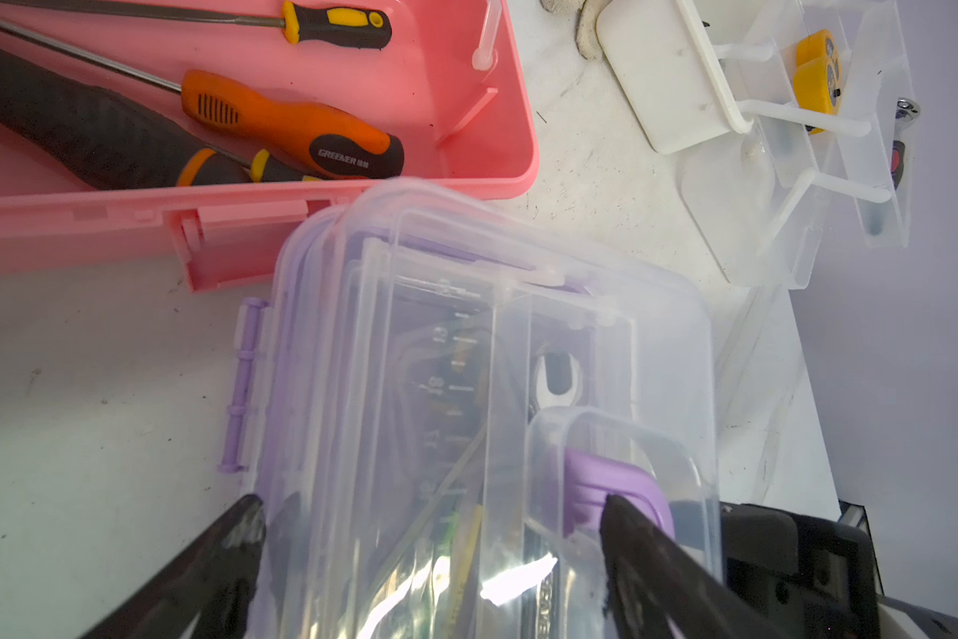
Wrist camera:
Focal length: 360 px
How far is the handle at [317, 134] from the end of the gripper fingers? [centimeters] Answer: 16.4 cm
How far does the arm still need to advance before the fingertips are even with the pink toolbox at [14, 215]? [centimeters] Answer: 3.1 cm
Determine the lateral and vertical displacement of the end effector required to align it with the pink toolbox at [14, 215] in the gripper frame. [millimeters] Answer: Left by 109 mm / up by 66 mm
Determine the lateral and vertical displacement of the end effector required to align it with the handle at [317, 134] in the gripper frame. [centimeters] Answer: Left by 5.9 cm / up by 7.9 cm
